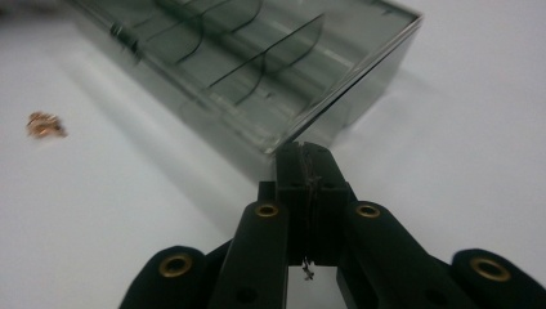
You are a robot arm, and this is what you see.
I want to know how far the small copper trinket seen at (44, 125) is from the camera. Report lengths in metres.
Roughly 0.161 m from the viewpoint.
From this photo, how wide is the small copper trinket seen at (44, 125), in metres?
About 0.018 m.
